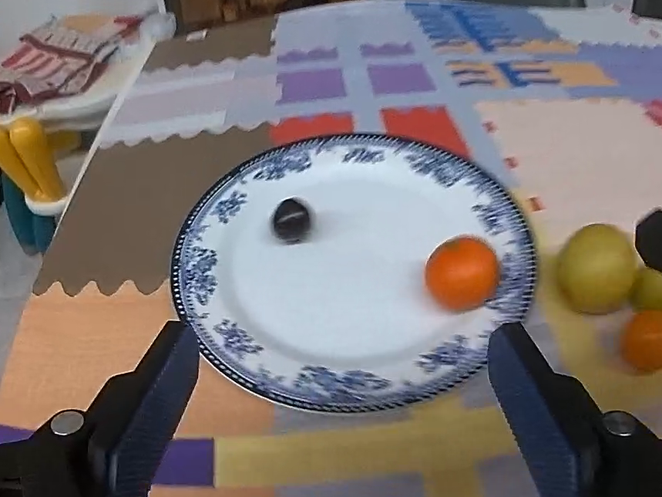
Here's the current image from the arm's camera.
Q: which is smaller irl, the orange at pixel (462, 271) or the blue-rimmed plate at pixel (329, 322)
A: the orange
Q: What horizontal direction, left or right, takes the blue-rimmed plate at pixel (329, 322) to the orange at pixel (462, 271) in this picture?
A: right
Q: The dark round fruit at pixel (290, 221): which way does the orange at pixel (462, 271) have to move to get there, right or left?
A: left
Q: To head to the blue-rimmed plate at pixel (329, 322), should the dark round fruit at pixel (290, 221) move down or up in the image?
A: down
